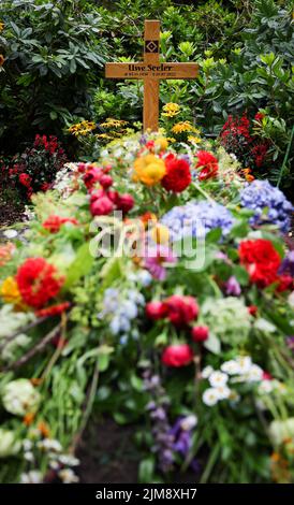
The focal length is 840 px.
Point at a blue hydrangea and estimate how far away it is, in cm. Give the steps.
Pixel: (197, 219)
Endpoints: (162, 224), (232, 216)
Size in pixels = √((232 − 162)² + (224 − 216)²) = 70 px
Real size ≈ 17.7 cm
Depth = focal length × real size / size in pixels = 840 × 17.7 / 70 = 212.4 cm
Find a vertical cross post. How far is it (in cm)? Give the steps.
Pixel: (149, 81)
Endpoints: (150, 129), (151, 19)
Size in pixels = √((151 − 150)² + (129 − 19)²) = 110 px
Real size ≈ 53.6 cm
Depth = focal length × real size / size in pixels = 840 × 53.6 / 110 = 409.3 cm
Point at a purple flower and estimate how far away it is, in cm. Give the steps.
Pixel: (159, 261)
Endpoints: (153, 277), (163, 246)
Size in pixels = √((163 − 153)² + (277 − 246)²) = 33 px
Real size ≈ 7.6 cm
Depth = focal length × real size / size in pixels = 840 × 7.6 / 33 = 193.5 cm
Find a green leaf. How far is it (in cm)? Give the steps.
Pixel: (79, 265)
Endpoints: (67, 289), (88, 243)
Size in pixels = √((88 − 67)² + (289 − 243)²) = 51 px
Real size ≈ 11.7 cm
Depth = focal length × real size / size in pixels = 840 × 11.7 / 51 = 192.7 cm
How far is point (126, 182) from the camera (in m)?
2.330
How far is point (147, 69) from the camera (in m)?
4.073
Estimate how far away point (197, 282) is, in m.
1.920
